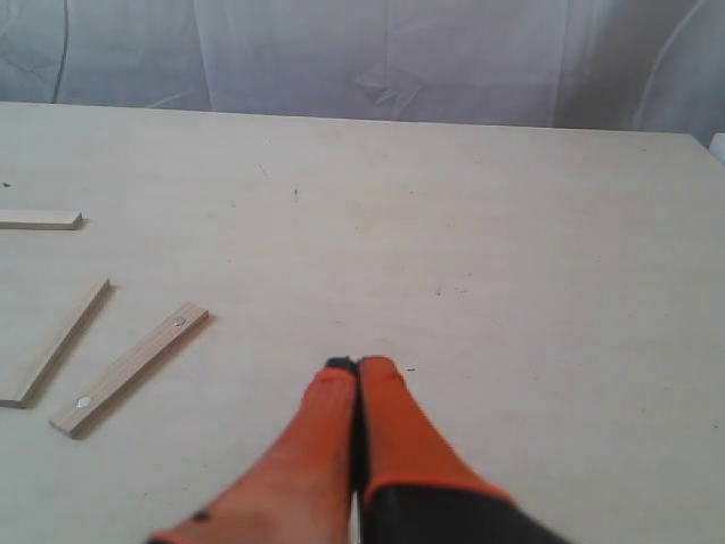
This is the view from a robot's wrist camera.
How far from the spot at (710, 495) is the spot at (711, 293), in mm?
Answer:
Roughly 178 millimetres in a straight line.
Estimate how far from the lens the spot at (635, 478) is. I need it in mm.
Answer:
Roughly 297 millimetres.
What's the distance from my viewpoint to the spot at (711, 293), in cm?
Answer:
Its depth is about 41.6 centimetres.
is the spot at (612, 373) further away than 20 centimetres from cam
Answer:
yes
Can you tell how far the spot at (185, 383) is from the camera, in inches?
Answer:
13.4 inches from the camera.
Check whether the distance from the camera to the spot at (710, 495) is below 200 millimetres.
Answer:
no
